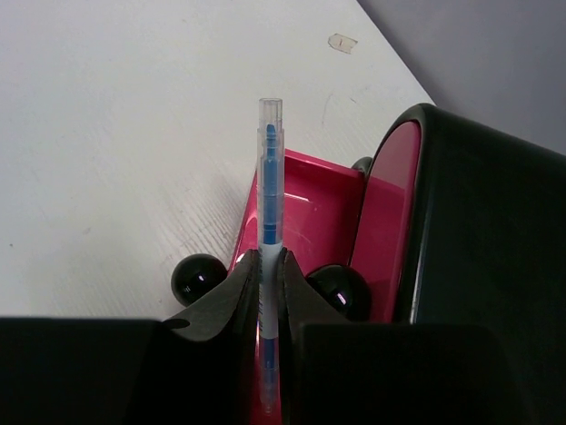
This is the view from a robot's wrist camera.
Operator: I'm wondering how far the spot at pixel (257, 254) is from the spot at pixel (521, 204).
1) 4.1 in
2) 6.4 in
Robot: 1
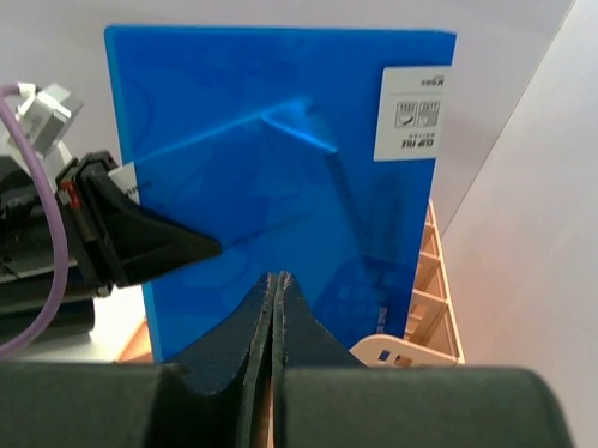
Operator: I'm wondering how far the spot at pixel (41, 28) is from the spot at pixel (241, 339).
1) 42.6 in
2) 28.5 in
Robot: 2
